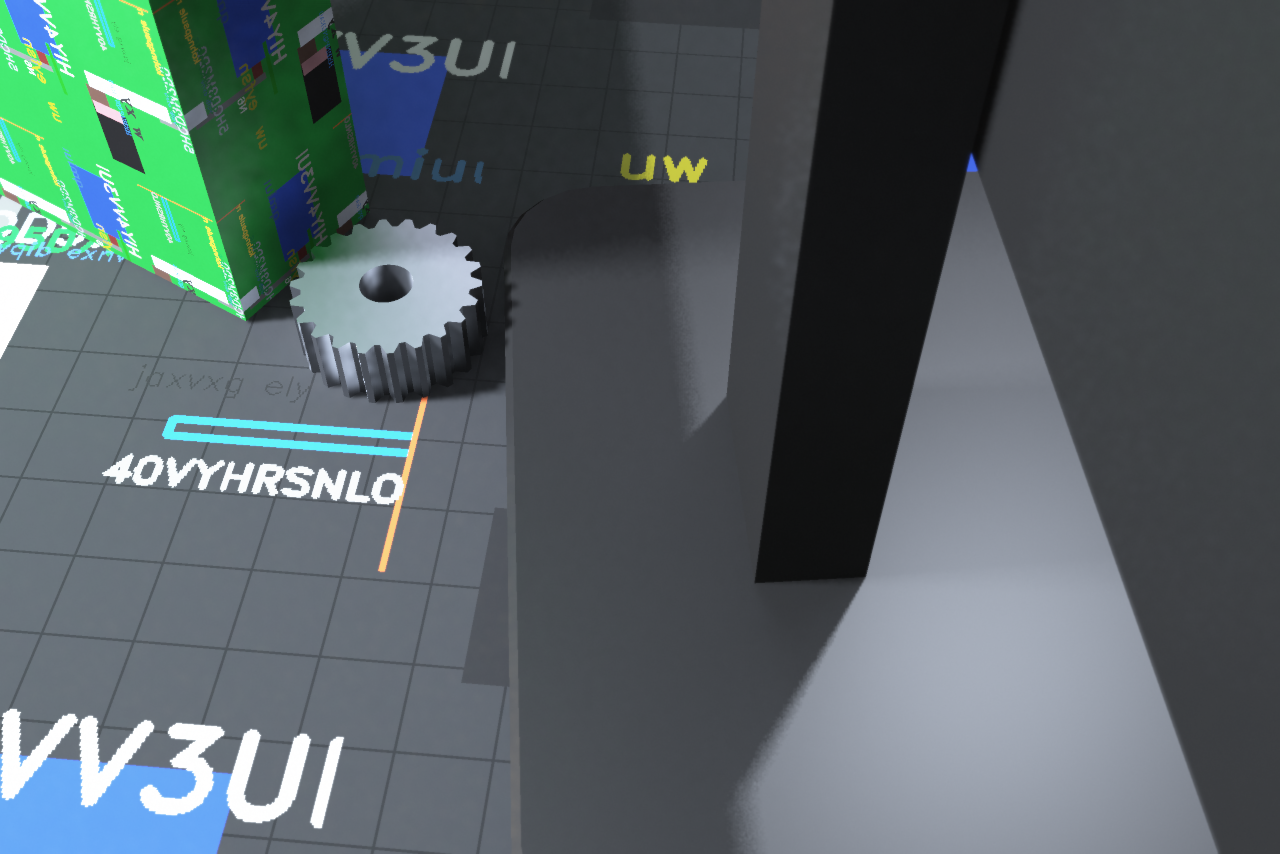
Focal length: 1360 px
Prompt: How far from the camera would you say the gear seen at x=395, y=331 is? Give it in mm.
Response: about 338 mm

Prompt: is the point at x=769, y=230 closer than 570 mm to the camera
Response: yes

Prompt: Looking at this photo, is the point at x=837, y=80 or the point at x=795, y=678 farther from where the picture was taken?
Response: the point at x=795, y=678

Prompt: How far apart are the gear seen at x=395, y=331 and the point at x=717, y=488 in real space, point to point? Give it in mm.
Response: about 89 mm

